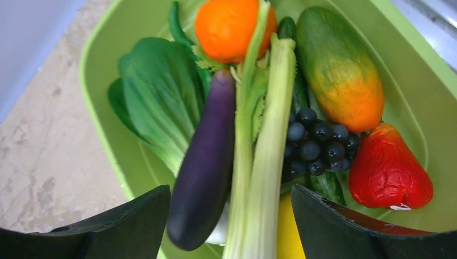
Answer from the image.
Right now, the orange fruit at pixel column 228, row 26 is fifteen centimetres from the gripper tips.
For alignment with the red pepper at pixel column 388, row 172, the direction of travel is right.
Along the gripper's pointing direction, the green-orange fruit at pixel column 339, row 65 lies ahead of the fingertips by nine centimetres.
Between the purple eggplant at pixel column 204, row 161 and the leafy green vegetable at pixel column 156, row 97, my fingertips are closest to the purple eggplant.
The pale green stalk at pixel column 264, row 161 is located five centimetres from the end effector's fingertips.
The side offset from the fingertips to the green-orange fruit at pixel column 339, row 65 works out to nine centimetres right.
